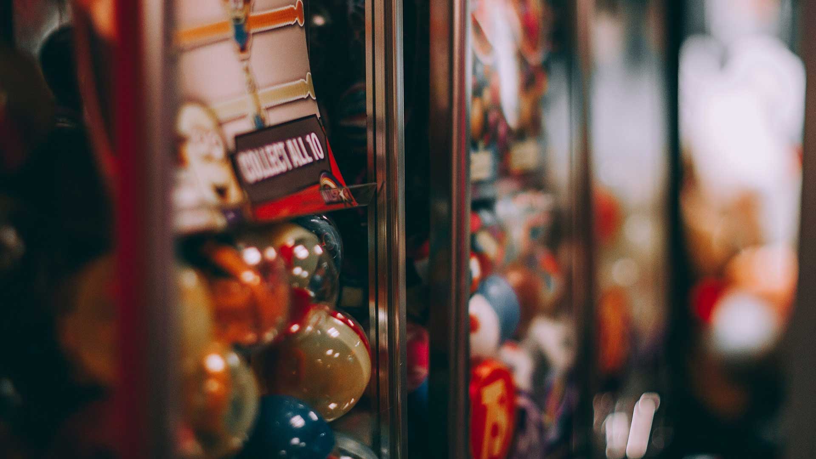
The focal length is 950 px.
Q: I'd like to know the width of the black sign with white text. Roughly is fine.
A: roughly 4 cm
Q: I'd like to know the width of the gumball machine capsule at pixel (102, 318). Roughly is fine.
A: roughly 5 cm
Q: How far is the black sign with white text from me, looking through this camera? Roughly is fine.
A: roughly 38 cm
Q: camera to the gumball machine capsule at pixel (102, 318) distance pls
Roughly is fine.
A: roughly 29 cm
